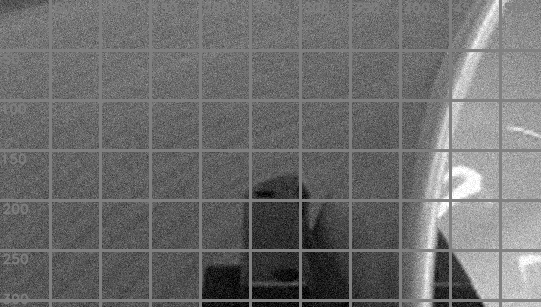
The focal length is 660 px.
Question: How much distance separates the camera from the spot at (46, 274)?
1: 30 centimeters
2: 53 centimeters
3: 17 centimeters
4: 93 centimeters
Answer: 3

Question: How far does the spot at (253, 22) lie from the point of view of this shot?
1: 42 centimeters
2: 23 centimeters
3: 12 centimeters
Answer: 2

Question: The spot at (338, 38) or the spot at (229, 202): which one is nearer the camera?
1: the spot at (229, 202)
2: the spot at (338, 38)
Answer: 1

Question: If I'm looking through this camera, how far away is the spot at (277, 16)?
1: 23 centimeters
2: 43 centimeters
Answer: 1

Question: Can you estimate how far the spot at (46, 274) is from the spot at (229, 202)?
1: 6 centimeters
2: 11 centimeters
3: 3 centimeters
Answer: 1

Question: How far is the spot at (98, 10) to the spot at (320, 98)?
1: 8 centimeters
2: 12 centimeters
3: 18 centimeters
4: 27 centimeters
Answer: 1

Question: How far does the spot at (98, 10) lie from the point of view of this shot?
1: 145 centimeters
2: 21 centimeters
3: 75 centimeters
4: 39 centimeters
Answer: 2

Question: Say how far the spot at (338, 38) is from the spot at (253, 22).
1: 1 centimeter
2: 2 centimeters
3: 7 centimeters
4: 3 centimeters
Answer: 4

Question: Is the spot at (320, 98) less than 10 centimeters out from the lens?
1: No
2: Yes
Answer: 1

